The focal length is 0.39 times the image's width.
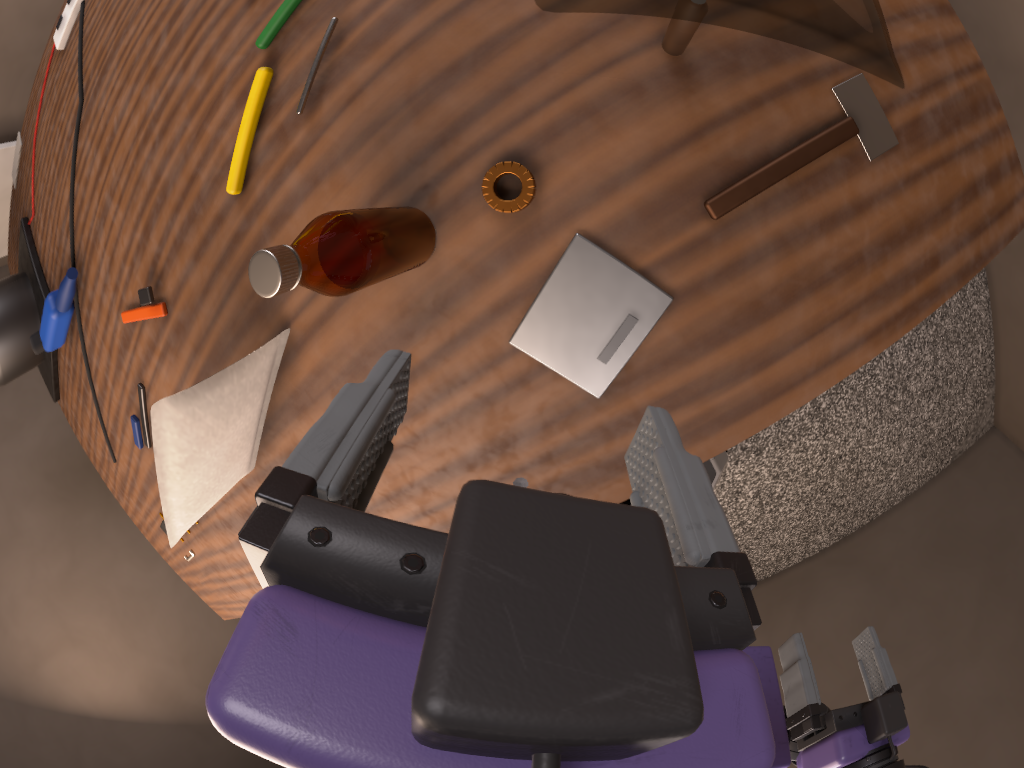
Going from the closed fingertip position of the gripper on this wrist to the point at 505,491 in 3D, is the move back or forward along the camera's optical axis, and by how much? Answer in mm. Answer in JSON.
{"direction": "back", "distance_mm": 104}

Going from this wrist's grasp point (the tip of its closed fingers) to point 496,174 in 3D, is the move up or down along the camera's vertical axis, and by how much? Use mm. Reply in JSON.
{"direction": "up", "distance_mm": 213}

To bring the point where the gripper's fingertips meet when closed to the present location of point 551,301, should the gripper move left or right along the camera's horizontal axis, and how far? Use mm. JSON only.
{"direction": "right", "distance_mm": 35}

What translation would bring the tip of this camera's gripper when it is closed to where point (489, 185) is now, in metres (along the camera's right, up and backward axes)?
(-0.027, 0.203, -0.196)

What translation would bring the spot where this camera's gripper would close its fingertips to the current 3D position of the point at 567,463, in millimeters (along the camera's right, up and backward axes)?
(64, -90, -328)

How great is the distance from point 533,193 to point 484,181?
5.0 cm

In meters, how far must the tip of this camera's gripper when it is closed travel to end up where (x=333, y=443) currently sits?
0.081

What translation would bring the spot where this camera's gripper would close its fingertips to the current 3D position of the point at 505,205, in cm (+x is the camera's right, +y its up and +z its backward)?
(-1.2, 18.3, -20.2)

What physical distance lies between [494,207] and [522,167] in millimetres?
49

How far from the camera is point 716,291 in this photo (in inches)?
14.37

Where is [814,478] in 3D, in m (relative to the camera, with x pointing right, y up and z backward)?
(1.219, -0.381, -1.246)

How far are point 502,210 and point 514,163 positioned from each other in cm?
4.9

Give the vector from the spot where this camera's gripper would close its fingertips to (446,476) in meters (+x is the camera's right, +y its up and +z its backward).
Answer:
(-0.096, -0.118, -0.376)

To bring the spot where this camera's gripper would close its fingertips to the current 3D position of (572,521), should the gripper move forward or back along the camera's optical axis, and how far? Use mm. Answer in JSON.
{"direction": "back", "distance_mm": 107}

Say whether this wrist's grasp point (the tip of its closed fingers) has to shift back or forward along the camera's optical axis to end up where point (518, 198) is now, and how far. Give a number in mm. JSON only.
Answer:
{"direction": "forward", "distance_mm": 197}

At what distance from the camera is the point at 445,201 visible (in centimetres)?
38.1

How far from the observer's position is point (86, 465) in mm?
1359

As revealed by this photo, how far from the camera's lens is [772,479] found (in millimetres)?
1286

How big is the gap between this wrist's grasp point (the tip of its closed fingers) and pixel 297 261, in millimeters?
181

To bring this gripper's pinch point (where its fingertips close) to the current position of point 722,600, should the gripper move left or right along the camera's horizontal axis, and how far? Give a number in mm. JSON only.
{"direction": "right", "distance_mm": 38}
